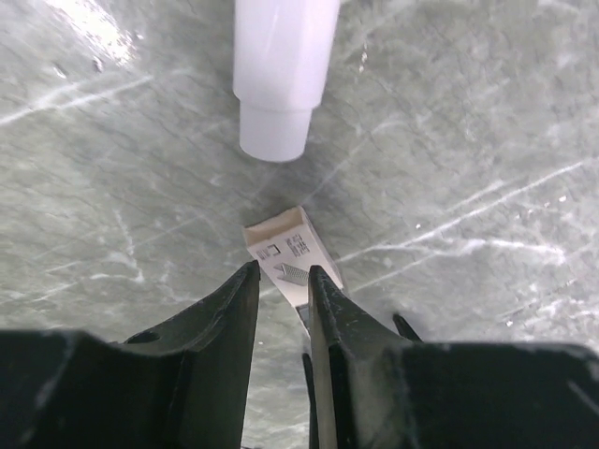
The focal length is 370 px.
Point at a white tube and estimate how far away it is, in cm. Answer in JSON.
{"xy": [284, 36], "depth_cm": 10.6}
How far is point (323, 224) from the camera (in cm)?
19.2
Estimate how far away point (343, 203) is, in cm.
18.6
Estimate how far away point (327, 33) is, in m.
0.111
